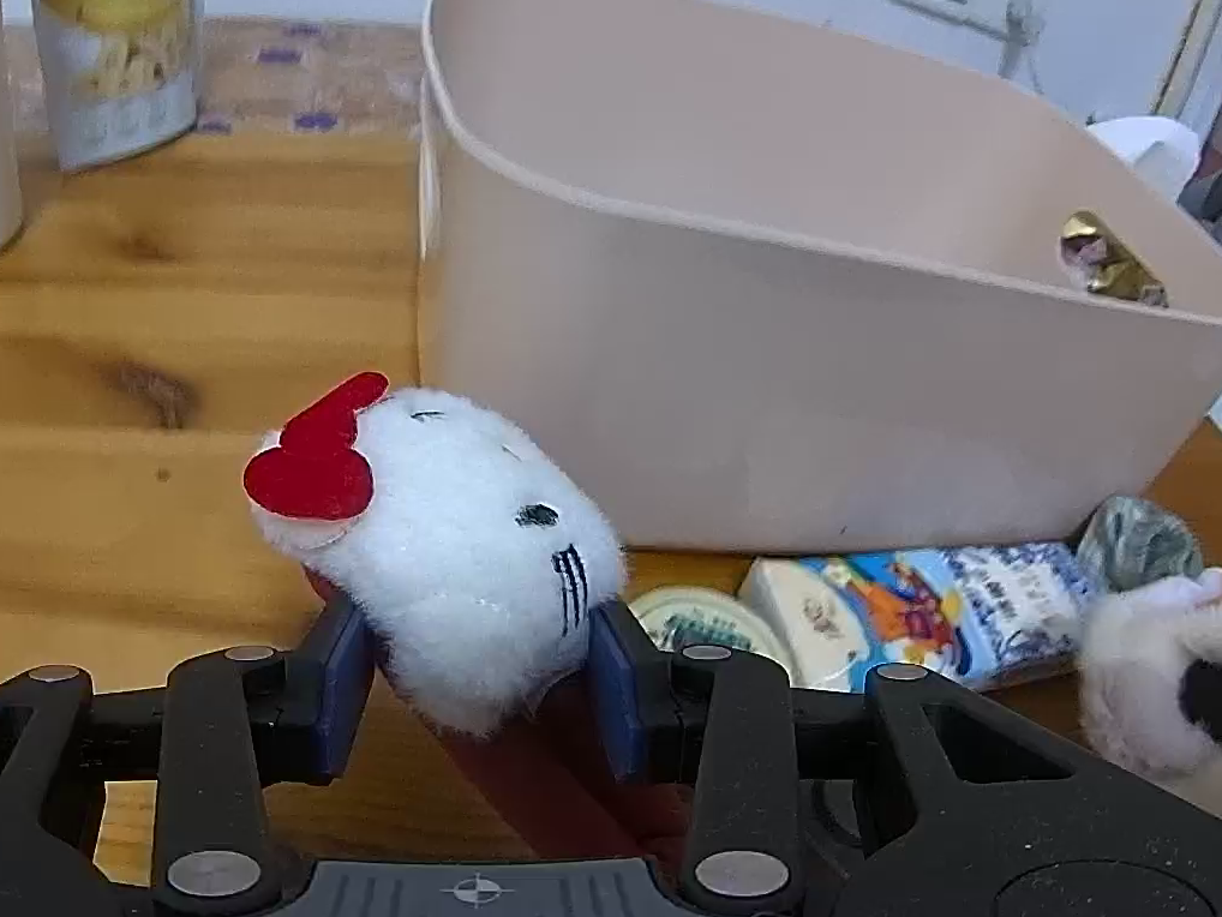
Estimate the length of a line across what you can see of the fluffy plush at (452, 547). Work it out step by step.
Actual size ≈ 6.3 cm
Opposite edges: (323, 398), (562, 674)
Size in the image = √((562 − 323)² + (674 − 398)²) = 365 px
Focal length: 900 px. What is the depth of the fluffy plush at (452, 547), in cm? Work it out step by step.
Depth = focal length × actual size ÷ size in the image = 900 × 6.3 ÷ 365 = 15.5 cm
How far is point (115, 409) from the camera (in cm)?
28.0
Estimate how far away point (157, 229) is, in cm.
36.4
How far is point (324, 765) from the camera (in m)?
0.101
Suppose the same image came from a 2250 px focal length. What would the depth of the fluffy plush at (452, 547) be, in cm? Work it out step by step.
Depth = focal length × actual size ÷ size in the image = 2250 × 6.3 ÷ 365 = 38.8 cm
